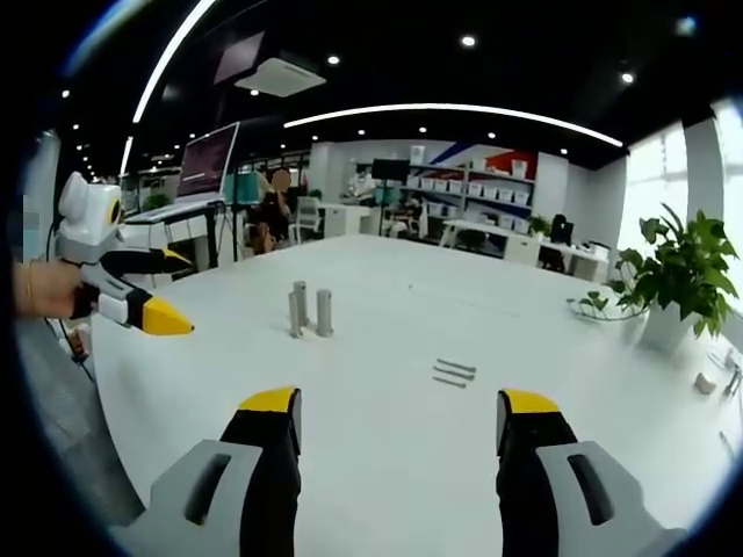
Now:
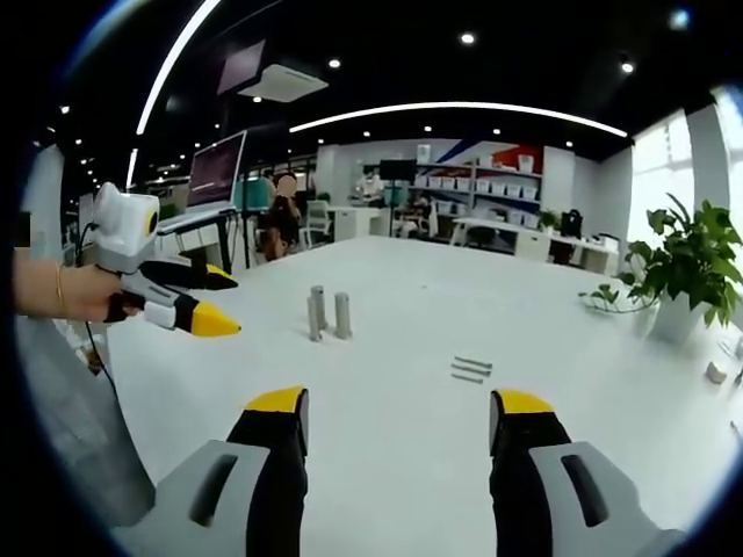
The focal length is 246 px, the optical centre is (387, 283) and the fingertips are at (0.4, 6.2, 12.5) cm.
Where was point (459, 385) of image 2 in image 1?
[442, 388]
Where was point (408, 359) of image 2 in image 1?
[390, 360]
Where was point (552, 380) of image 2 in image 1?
[542, 383]
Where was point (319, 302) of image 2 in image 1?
[301, 298]
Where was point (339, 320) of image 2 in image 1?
[320, 318]
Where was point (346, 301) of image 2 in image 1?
[328, 298]
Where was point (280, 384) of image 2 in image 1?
[268, 384]
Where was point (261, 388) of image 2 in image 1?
[249, 387]
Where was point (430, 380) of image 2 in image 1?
[412, 382]
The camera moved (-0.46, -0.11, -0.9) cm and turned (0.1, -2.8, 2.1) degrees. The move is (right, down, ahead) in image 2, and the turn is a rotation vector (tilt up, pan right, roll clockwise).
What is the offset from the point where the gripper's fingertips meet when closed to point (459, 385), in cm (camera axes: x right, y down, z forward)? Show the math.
In image 1: (442, 388)
Lens distortion: small
With the camera's turn undone = (442, 388) rotated by (-0.1, 2.8, -2.1) degrees = (459, 388)
Parallax in y = 388 - 385 = 3 px, too small to triangulate
Depth ≈ 26.0 cm
Right of the camera ≈ 8.3 cm
Down from the camera ≈ 11.9 cm
From the fingertips = (right, down, depth) - fingertips = (8.3, 11.9, 26.0) - (0.4, 6.2, 12.5) = (7.9, 5.7, 13.5) cm
Between the fingers? no
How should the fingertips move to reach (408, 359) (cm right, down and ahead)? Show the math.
In image 1: (390, 360)
Lens distortion: small
With the camera's turn undone = (390, 360) rotated by (-0.1, 2.8, -2.1) degrees = (405, 360)
Parallax in x = 405 - 408 = -3 px, too small to triangulate
Depth ≈ 30.8 cm
Right of the camera ≈ 2.7 cm
Down from the camera ≈ 9.9 cm
From the fingertips = (right, down, depth) - fingertips = (2.7, 9.9, 30.8) - (0.4, 6.2, 12.5) = (2.3, 3.7, 18.3) cm
Between the fingers? no
